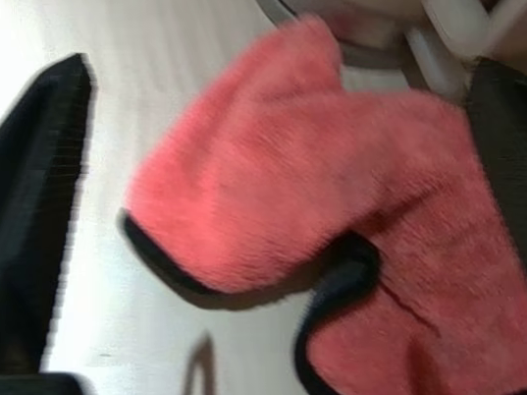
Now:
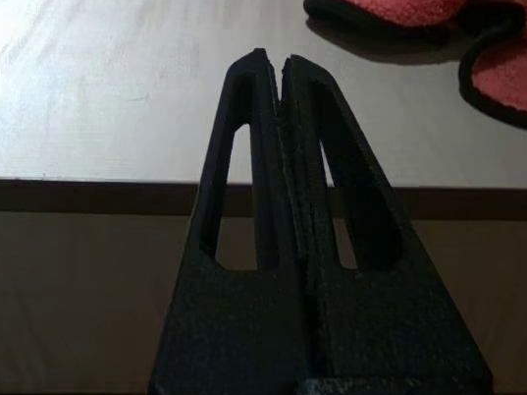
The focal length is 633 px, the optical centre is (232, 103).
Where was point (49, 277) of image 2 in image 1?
out of view
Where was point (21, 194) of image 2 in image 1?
out of view
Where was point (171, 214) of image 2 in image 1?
out of view
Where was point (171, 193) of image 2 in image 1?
out of view
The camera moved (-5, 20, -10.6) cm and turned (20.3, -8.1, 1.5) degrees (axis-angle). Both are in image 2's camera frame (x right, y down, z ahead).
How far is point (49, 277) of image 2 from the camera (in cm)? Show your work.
In image 1: out of view, so can't triangulate
Estimated depth ≈ 28.0 cm
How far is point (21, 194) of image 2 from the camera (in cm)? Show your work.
In image 1: out of view, so can't triangulate
Estimated depth ≈ 25.3 cm
